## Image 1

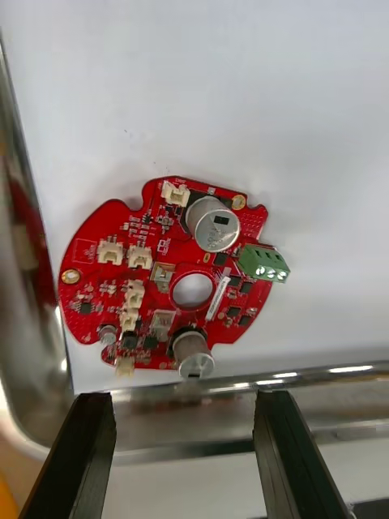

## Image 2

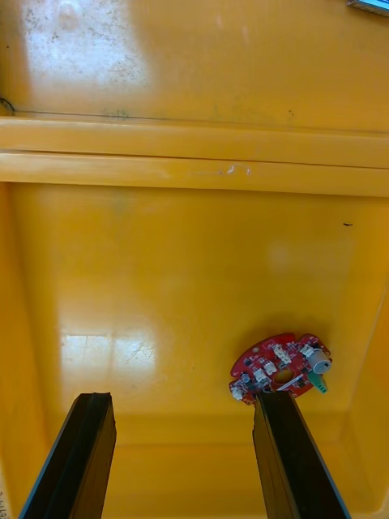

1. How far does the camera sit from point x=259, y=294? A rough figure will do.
0.27 meters
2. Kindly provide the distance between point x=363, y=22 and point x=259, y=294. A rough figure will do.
0.20 meters
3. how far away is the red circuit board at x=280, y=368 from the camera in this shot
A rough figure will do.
0.28 meters
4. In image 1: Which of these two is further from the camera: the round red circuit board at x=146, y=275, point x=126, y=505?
Point x=126, y=505
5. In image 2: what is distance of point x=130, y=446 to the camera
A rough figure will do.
0.32 meters
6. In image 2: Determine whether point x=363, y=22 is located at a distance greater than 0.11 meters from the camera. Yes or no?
Yes
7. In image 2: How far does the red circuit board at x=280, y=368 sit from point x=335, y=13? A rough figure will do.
0.26 meters
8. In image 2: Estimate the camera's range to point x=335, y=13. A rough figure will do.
0.20 meters
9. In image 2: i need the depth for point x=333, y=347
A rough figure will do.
0.29 meters
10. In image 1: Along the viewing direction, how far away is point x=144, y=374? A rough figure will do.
0.16 meters
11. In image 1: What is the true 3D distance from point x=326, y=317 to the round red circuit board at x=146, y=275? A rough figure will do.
0.09 meters
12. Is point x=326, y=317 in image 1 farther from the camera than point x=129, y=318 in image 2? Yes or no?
No
